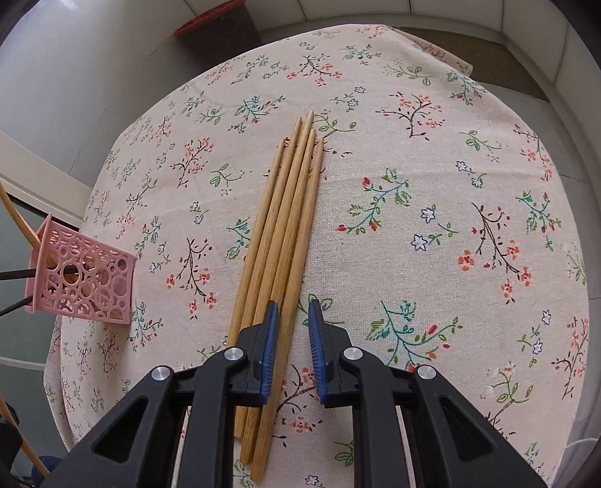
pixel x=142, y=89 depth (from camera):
470mm
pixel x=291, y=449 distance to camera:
102mm
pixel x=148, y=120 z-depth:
280mm
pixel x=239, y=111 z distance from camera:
201mm
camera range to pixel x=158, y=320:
160mm
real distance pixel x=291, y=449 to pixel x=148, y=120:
430mm
